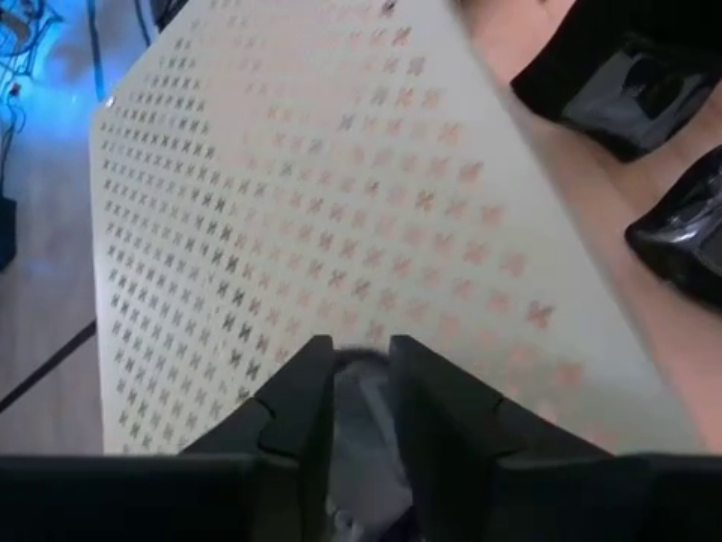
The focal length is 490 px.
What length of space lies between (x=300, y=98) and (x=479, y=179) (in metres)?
0.094

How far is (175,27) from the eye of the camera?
0.915ft

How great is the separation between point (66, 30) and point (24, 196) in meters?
1.273

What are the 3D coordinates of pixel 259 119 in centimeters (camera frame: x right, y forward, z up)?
(-4.6, 21.7, 6.8)

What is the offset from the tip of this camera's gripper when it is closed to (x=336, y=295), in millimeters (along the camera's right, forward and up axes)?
(-10, 61, 11)

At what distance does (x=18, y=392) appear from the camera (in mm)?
2580

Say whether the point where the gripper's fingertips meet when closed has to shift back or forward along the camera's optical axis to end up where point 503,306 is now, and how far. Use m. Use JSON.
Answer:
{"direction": "forward", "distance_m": 0.027}

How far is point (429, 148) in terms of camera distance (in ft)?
0.529

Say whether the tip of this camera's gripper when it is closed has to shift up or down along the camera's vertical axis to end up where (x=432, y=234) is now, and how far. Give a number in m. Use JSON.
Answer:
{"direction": "up", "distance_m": 0.032}

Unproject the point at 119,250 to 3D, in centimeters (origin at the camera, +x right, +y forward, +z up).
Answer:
(-13.5, 26.2, 1.1)

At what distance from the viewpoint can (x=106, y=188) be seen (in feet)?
0.943

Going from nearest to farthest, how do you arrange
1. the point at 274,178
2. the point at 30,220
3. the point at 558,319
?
the point at 558,319 → the point at 274,178 → the point at 30,220

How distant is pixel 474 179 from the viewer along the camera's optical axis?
151 mm

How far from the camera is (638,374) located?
4.53 inches

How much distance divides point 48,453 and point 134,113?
259.9 centimetres

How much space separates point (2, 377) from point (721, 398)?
3460 mm

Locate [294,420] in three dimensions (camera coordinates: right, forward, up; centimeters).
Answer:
(-0.9, 6.6, -2.1)

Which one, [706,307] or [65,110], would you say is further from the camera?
[65,110]

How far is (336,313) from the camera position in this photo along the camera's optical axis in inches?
6.67

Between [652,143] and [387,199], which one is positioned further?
[652,143]

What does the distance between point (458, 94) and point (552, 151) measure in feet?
0.527

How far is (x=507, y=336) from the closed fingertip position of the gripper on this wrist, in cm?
4.6

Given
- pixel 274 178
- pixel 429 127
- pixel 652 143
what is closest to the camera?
pixel 429 127

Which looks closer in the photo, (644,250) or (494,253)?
(494,253)

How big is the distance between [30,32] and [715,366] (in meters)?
4.681

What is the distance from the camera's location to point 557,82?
273 mm

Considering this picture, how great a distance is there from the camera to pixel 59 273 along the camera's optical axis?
2604mm
